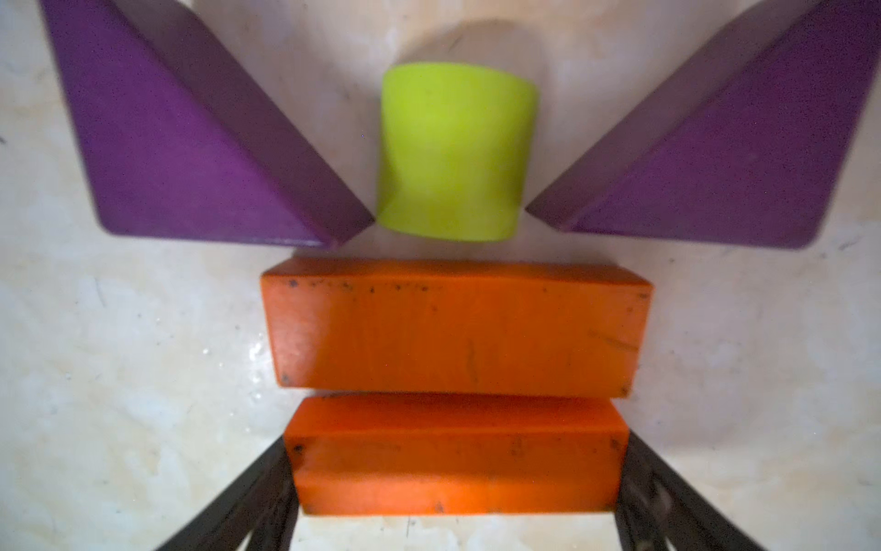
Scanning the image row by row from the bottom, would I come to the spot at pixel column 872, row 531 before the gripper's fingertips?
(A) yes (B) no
(A)

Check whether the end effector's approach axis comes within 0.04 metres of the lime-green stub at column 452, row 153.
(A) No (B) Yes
(A)

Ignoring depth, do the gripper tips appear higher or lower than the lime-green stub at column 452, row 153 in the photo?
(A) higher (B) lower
(B)

